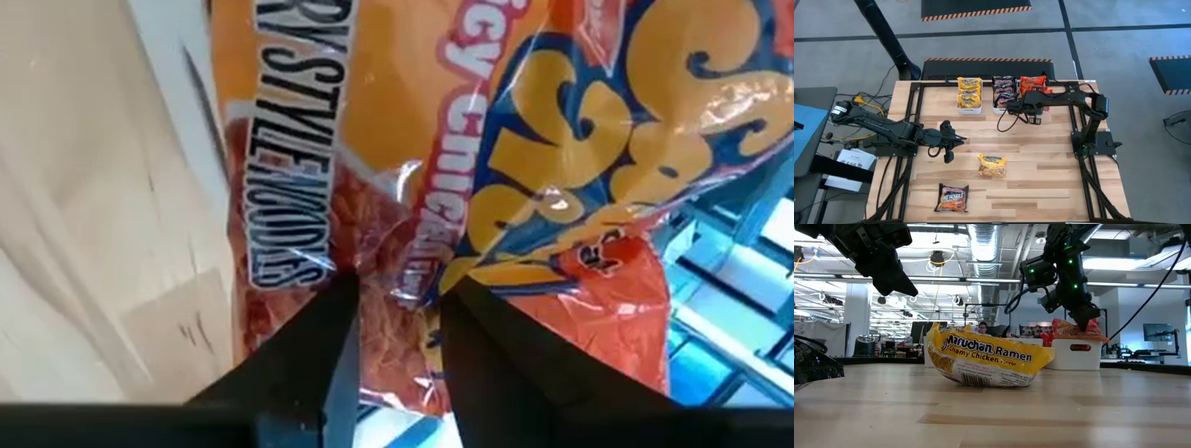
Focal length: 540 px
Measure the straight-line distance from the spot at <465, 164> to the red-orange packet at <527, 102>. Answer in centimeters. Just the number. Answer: 1.3
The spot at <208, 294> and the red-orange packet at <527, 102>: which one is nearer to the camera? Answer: red-orange packet at <527, 102>
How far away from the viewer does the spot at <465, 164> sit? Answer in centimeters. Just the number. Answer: 8.7
